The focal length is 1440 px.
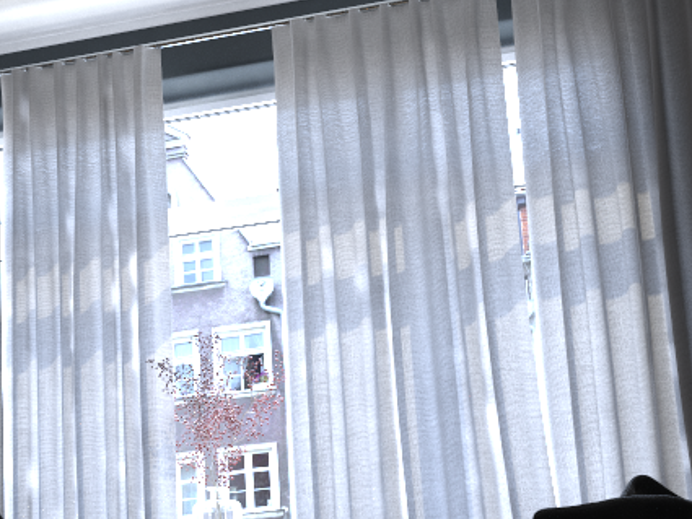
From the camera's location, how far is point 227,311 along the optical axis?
18.3 ft

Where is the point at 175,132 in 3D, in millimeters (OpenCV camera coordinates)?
(-684, -507, 5829)

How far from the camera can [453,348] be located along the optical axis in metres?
4.85

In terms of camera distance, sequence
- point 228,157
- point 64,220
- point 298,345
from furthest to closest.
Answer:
point 228,157 → point 64,220 → point 298,345

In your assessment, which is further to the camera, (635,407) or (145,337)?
(145,337)

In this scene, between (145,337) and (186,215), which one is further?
(186,215)

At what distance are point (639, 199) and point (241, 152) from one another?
1.69 m

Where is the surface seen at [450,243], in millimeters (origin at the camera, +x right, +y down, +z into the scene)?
(359, -55, 4960)

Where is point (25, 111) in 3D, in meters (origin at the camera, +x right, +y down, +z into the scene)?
(-1.22, -0.56, 5.58)

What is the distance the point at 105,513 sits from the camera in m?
5.11

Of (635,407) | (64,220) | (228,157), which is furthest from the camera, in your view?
(228,157)

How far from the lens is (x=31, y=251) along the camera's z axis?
5.44 metres

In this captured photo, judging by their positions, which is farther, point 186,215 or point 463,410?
point 186,215

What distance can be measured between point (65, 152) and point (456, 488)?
1982mm

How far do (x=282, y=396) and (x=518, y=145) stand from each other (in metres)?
1.29

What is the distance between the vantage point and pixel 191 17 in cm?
567

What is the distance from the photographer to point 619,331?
15.4 ft

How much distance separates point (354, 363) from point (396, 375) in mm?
160

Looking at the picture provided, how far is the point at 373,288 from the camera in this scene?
4.97 meters

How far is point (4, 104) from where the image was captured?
5.63 metres

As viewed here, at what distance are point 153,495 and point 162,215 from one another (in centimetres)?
103

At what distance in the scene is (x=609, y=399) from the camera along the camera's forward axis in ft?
15.4

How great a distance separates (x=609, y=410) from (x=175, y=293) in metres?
1.85
